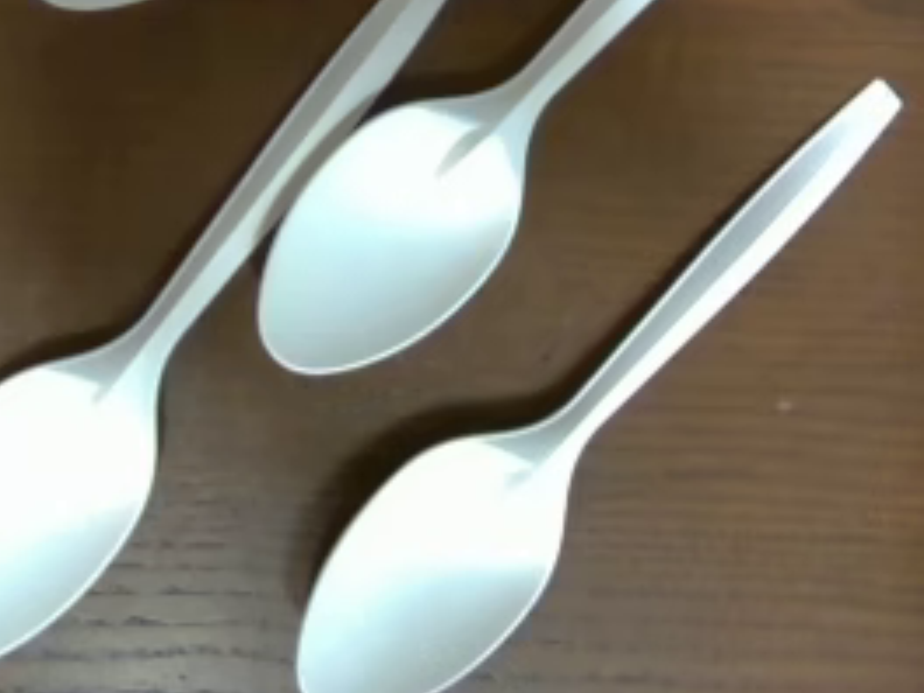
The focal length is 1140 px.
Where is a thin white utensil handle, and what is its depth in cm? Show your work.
Pixel: (750, 239)
Opposite edges: (558, 429), (895, 93)
Size in the image = sqrt((895 - 558)^2 + (429 - 93)^2) = 476 px
Real size: about 10.1 cm
Depth = focal length * real size / size in the image = 1140 * 10.1 / 476 = 24.2 cm
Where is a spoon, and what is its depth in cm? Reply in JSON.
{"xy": [393, 243], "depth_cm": 21.1}
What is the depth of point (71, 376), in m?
0.205
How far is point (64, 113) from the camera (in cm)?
21.4
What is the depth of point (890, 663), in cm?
23.5
